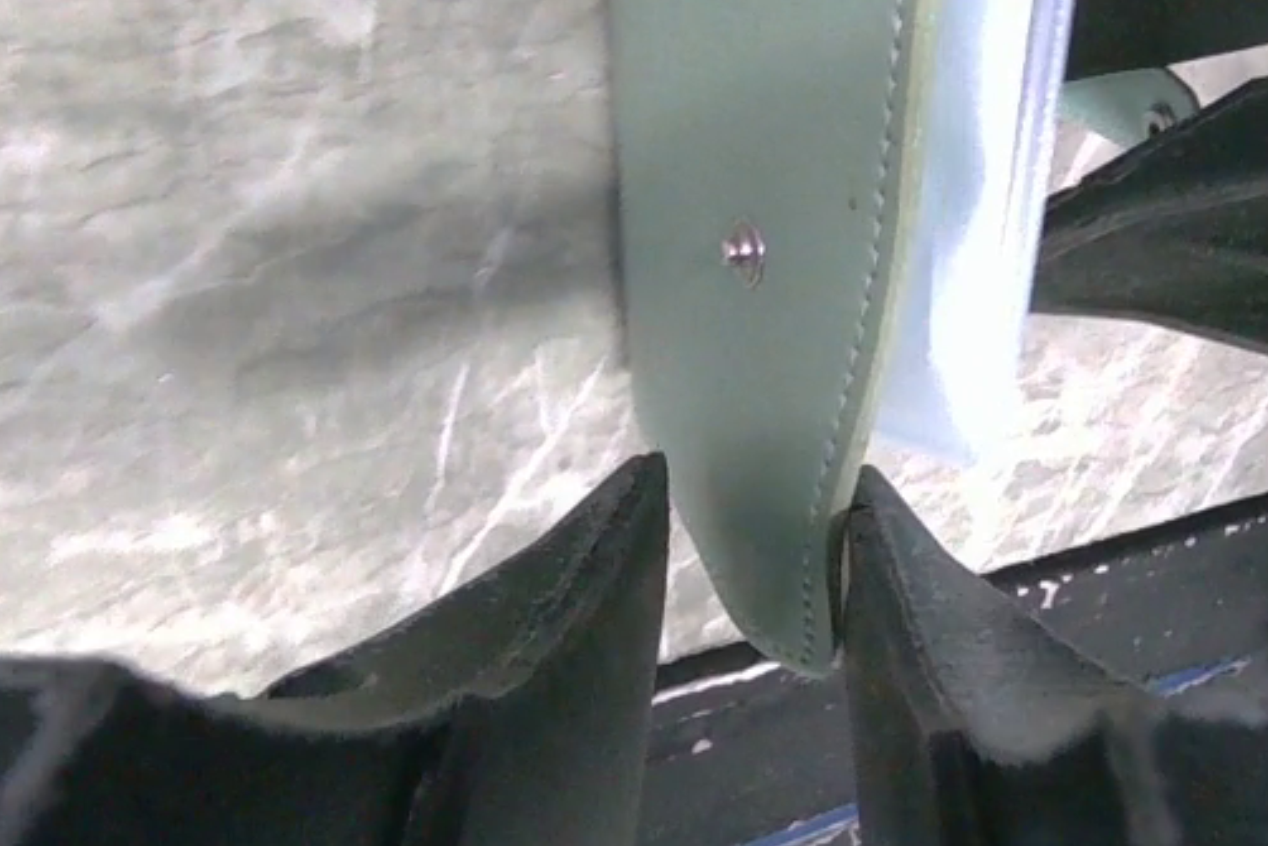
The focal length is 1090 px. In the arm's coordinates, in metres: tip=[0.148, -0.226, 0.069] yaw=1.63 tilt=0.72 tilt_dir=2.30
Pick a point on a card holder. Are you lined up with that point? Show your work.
Card holder: pixel (771, 119)
Going straight down, the gripper lands at: (753, 480)
Gap right in the picture ≈ 0.007 m
Gap up in the picture ≈ 0.047 m
Picture right, in the arm's axes = (cos(yaw), sin(yaw)) = (cos(1.63), sin(1.63)) = (-0.059, 0.998)
Picture up, in the arm's axes = (-sin(yaw), cos(yaw)) = (-0.998, -0.059)
Move = gap right × picture right + gap up × picture up = 0.007 × (-0.059, 0.998) + 0.047 × (-0.998, -0.059) = (-0.047, 0.004) m
Goal = tip + move = (0.148, -0.226) + (-0.047, 0.004) = (0.101, -0.222) m
Distance to move = √((-0.047)² + 0.004²) = 0.047 m
Lined up (within 0.02 m)? 0.047 ≥ 0.02, so no
